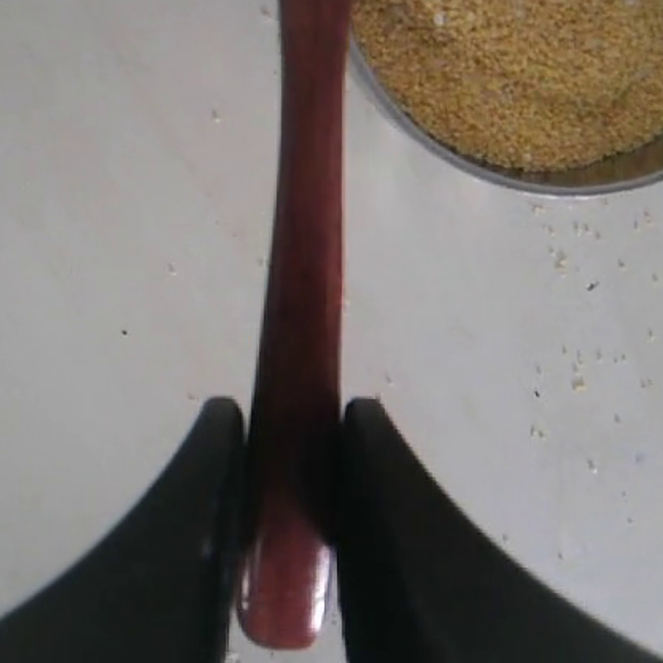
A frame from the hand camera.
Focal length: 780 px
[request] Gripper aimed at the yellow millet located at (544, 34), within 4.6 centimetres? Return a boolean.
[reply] false
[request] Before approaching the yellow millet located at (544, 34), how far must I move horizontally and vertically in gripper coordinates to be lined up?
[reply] right 7 centimetres / up 5 centimetres
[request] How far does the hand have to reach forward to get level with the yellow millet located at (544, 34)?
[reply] 11 centimetres
